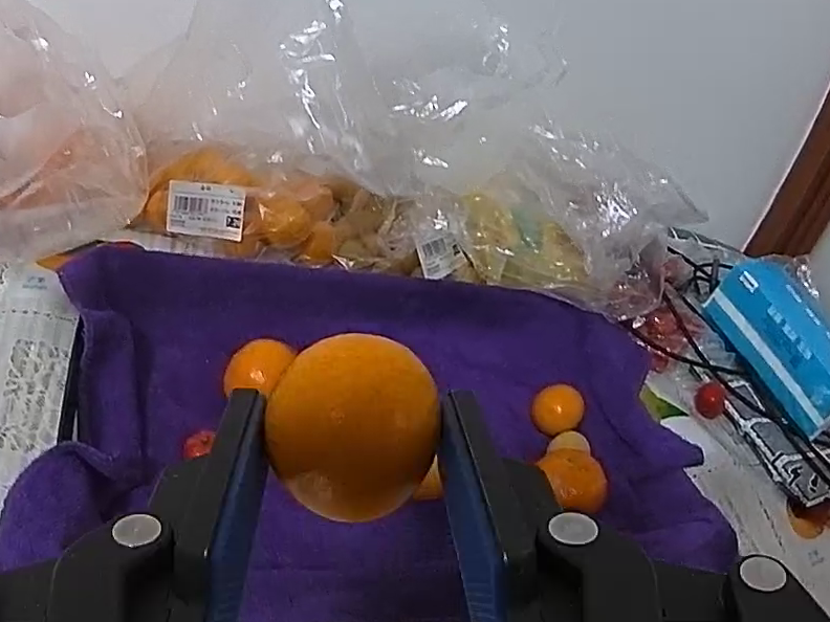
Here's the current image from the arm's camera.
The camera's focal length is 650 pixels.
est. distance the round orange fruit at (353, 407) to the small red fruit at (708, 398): 42.1 cm
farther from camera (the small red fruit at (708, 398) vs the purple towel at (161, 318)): The small red fruit
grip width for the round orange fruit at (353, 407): 3.0 cm
